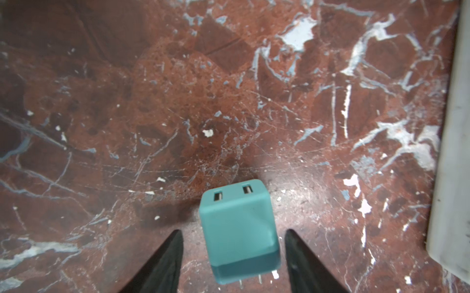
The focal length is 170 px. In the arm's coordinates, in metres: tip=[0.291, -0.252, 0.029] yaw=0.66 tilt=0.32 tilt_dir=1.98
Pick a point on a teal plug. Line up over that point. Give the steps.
Teal plug: at (235, 208)
Going straight down, the gripper lands at: (232, 240)
Gap right in the image ≈ 0.000 m
Gap up in the image ≈ 0.025 m
Image right, in the arm's axes = (cos(yaw), sin(yaw)) = (cos(0.66), sin(0.66)) = (0.790, 0.613)
Image up, in the arm's axes = (-sin(yaw), cos(yaw)) = (-0.613, 0.790)
Move = gap right × image right + gap up × image up = 0.000 × (0.790, 0.613) + 0.025 × (-0.613, 0.790) = (-0.015, 0.020) m
New position = tip + move = (0.291, -0.252) + (-0.015, 0.020) = (0.276, -0.232) m
Distance to move = √((-0.015)² + 0.020²) = 0.025 m
Lined up before moving (within 0.02 m)? 0.025 ≥ 0.02, so no
